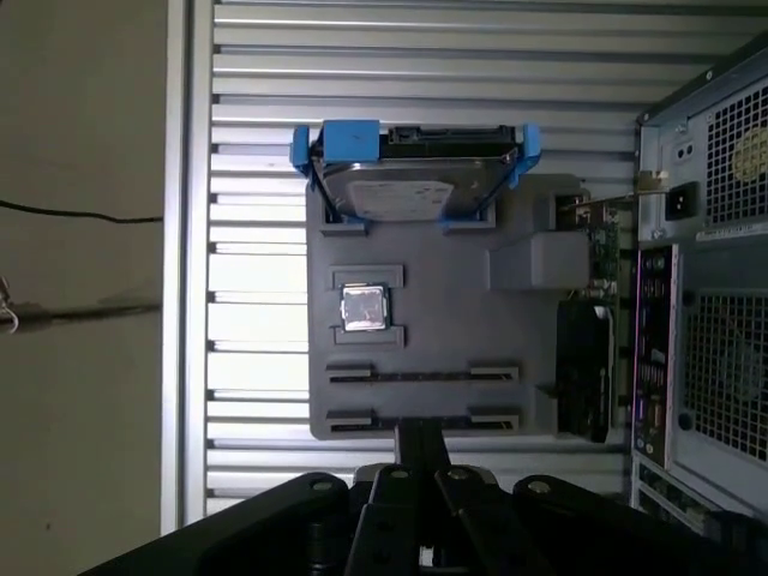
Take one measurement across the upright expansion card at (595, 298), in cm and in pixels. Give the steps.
Real span: about 15.5 cm
Opposite edges: (595, 201), (595, 441)
Span in pixels = 441 - 201 = 240 px
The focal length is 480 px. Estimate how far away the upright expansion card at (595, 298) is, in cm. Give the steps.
Distance from the camera = focal length * real span / span in pixels = 480 * 15.5 / 240 = 31.0 cm
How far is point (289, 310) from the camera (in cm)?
38.0
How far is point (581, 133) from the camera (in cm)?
37.8
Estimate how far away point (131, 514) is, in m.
1.20
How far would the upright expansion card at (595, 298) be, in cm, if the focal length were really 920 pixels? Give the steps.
Distance from the camera = focal length * real span / span in pixels = 920 * 15.5 / 240 = 59.4 cm
